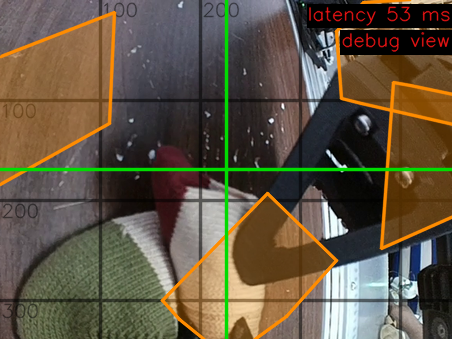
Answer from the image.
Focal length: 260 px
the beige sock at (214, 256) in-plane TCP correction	left: 0 cm, up: 4 cm
